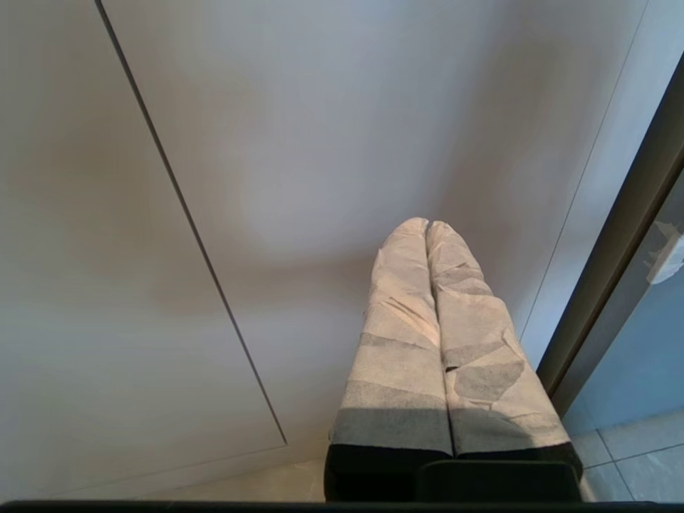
The depth of pixel column 214, row 33 is fifteen inches.
In this photo, of pixel column 65, row 117 and pixel column 74, row 291, the more distant one is pixel column 74, row 291.
Along the camera's viewing axis, pixel column 353, row 147 is nineteen inches out.
